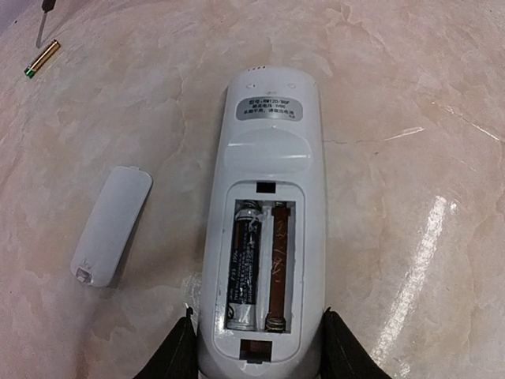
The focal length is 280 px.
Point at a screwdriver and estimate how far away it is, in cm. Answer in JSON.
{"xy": [46, 9], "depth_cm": 17.2}
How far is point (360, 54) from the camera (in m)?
0.146
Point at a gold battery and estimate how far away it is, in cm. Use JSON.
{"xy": [51, 49], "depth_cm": 19.8}
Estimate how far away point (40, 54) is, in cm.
19.6
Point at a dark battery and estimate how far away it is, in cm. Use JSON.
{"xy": [245, 260], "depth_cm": 9.3}
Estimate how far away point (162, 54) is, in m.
0.164
